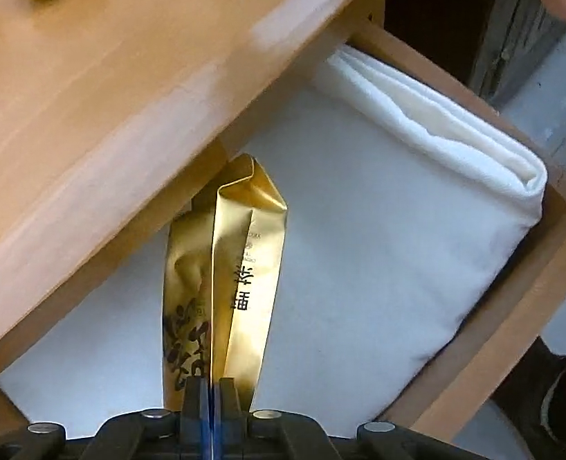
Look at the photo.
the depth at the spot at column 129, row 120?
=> ~16.5 centimeters
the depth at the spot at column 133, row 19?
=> ~18.2 centimeters
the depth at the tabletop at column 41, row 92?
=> ~17.4 centimeters
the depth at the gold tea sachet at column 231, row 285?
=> ~13.8 centimeters
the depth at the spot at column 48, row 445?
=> ~8.0 centimeters
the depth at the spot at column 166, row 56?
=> ~17.3 centimeters
